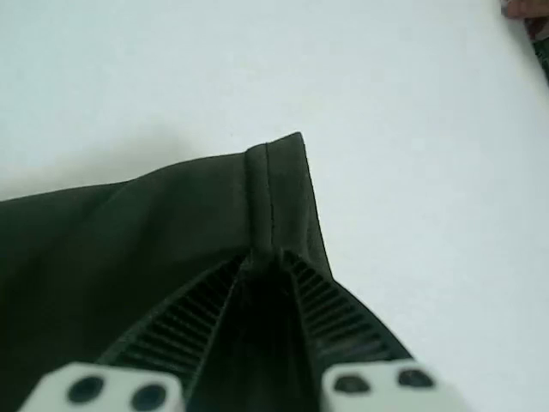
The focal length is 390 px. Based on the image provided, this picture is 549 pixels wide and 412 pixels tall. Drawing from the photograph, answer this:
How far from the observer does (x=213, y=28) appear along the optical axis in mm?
223

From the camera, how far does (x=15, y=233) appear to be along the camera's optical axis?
14.1 centimetres

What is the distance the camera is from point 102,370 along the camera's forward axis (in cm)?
7.4

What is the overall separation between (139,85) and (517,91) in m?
0.274

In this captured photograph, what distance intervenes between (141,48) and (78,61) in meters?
0.032

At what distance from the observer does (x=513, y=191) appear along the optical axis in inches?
10.45

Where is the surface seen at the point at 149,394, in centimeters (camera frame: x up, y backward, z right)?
(-3.5, -7.1, -2.5)

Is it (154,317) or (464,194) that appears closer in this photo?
(154,317)

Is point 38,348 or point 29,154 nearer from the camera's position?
point 38,348

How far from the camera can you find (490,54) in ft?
0.986

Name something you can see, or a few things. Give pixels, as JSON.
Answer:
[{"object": "limp dark shirt", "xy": [129, 232]}]

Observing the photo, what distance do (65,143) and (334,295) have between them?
5.72 inches

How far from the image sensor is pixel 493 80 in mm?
293

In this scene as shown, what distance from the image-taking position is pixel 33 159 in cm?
17.2

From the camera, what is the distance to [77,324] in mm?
142

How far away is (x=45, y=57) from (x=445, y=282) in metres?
0.243

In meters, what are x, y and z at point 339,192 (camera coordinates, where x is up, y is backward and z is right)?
(0.008, -0.220, 0.032)

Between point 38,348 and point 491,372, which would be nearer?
point 38,348
